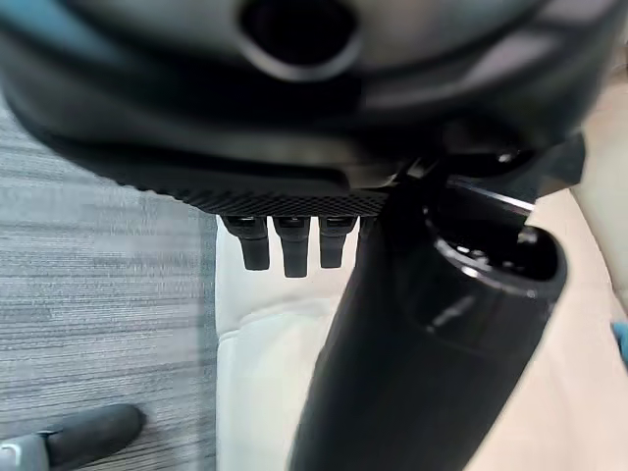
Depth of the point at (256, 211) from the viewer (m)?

Roughly 0.087 m.

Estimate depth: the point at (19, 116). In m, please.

Somewhere near 0.051 m.

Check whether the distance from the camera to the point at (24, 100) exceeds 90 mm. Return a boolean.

False

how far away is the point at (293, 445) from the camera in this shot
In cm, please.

That's 9.2 cm.

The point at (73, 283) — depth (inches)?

The depth is 21.9 in.

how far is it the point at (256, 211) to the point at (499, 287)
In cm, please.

Roughly 6.4 cm in a straight line.

